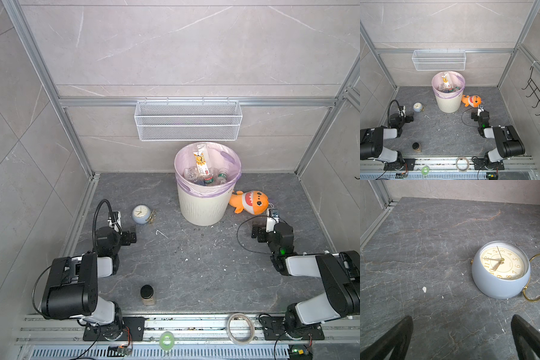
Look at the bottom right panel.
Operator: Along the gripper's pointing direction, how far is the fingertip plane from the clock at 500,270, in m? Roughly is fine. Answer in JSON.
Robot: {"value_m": 0.07}
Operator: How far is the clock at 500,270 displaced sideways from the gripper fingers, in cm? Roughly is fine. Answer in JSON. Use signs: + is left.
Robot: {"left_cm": -6}
